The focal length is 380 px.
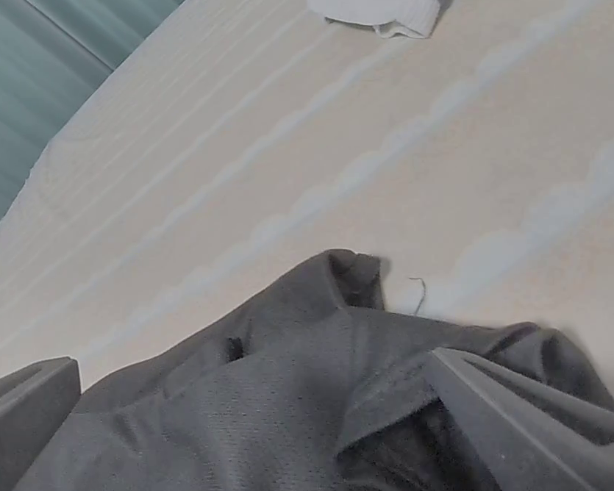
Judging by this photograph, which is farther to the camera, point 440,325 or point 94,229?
point 94,229

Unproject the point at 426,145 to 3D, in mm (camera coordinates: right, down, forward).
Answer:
(55, -43, 167)

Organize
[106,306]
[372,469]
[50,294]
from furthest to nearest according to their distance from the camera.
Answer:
[50,294], [106,306], [372,469]

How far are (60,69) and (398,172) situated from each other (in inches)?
70.78

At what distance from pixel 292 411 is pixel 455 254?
0.254 feet

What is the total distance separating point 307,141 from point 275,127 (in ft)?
0.138

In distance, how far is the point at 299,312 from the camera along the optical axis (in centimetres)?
14.5

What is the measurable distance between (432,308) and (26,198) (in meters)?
1.162

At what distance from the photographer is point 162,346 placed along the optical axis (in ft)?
0.692

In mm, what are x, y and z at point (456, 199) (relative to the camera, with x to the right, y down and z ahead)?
(58, -16, 146)

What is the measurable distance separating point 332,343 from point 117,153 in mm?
480

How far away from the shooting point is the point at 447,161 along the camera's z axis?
0.156 metres

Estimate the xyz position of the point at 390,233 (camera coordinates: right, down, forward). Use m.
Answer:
(0.034, -0.004, 0.158)

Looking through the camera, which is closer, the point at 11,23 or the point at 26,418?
the point at 26,418

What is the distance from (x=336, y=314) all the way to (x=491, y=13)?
177 mm

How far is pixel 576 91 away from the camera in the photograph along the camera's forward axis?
0.425ft

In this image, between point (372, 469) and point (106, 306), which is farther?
point (106, 306)

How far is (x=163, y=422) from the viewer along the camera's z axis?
0.527 feet

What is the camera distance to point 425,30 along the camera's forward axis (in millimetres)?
198

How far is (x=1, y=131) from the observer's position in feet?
4.990

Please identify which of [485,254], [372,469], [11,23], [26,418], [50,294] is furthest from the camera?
[11,23]

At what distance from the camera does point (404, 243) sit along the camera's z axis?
152mm

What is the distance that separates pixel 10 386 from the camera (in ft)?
0.218
